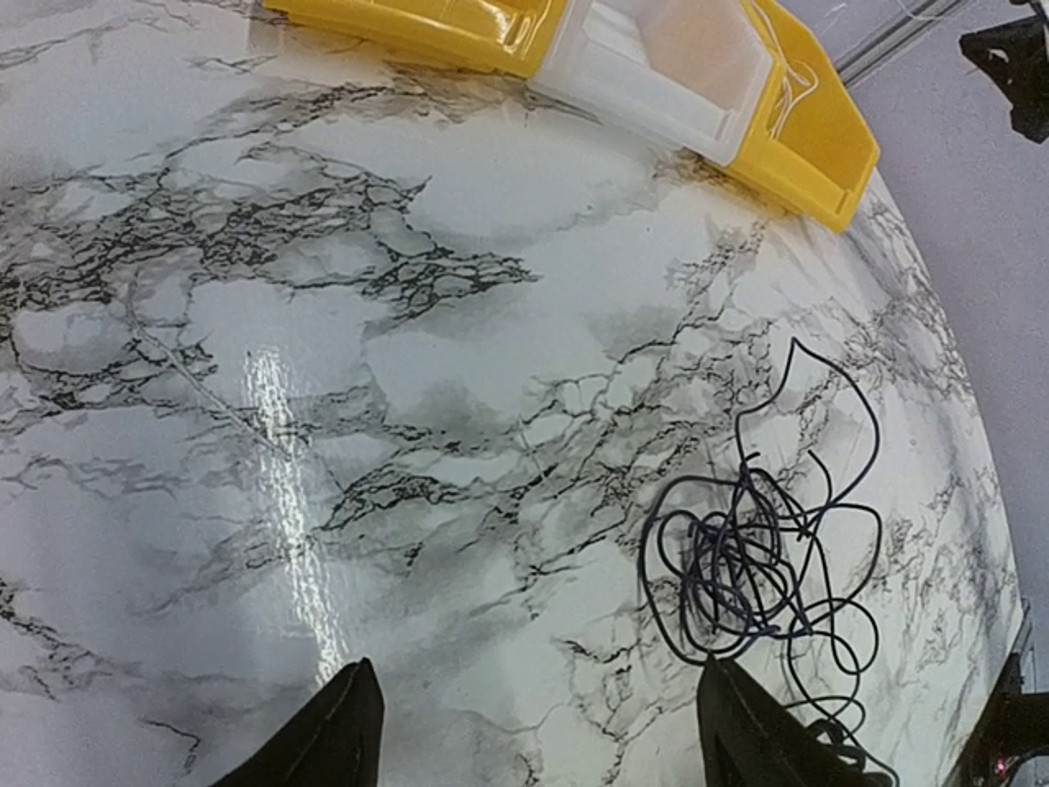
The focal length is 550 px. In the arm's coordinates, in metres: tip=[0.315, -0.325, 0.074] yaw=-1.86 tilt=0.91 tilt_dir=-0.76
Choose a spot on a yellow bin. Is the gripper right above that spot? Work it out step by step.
Yellow bin: at (828, 181)
Where the gripper would land: (426, 658)
Offset right in the picture ≈ 0.230 m
Offset up in the picture ≈ 0.254 m
Picture right, in the arm's axes = (cos(yaw), sin(yaw)) = (cos(-1.86), sin(-1.86)) = (-0.285, -0.958)
Picture up, in the arm's axes = (-sin(yaw), cos(yaw)) = (0.958, -0.285)
Move = offset right × picture right + offset up × picture up = 0.230 × (-0.285, -0.958) + 0.254 × (0.958, -0.285) = (0.178, -0.293) m
Target = tip + move = (0.315, -0.325) + (0.178, -0.293) = (0.493, -0.618) m
Length of the move = √(0.178² + (-0.293)²) = 0.343 m
Lined up (within 0.02 m)? 0.343 ≥ 0.02, so no
